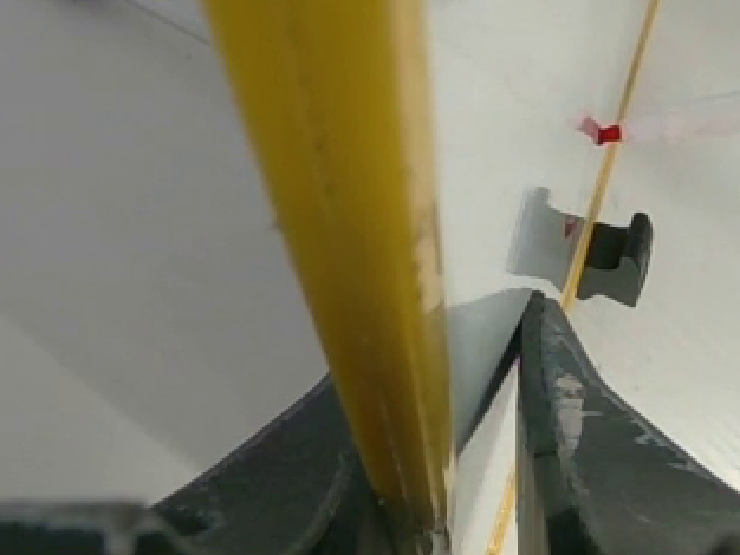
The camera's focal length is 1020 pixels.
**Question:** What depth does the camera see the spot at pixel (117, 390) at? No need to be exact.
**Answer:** 22 cm

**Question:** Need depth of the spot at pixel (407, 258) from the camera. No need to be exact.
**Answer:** 7 cm

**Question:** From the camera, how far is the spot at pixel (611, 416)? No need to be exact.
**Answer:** 10 cm

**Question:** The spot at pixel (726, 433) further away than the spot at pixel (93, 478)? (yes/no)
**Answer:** Yes

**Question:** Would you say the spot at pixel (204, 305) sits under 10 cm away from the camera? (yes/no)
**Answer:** No

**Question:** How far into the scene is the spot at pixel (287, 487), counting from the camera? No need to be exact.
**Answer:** 8 cm

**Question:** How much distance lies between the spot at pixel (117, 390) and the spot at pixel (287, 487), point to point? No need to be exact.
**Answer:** 14 cm

